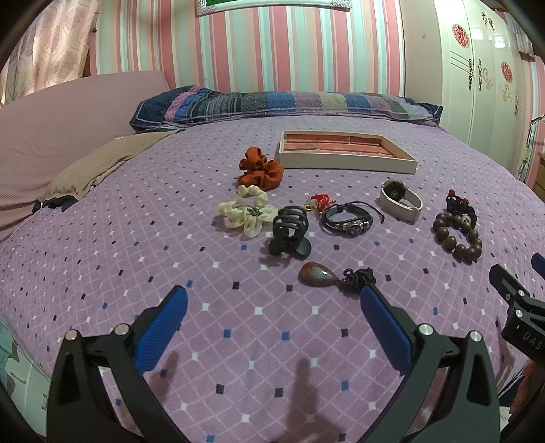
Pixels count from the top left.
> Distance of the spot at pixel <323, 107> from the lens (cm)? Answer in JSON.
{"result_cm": 110.3}
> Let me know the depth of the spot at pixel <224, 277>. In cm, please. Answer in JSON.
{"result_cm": 21.2}
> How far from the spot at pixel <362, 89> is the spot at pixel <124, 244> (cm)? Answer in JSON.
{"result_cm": 207.5}
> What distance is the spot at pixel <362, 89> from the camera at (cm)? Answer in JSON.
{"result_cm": 152.1}
